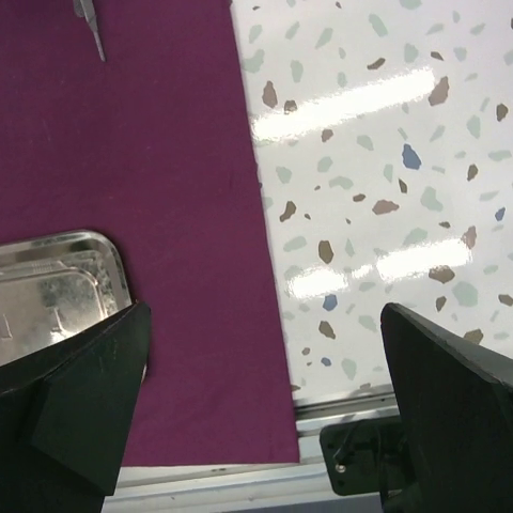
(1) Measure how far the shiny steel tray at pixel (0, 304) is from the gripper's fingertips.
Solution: Measured from the fingertips, the shiny steel tray is 0.387 m away.
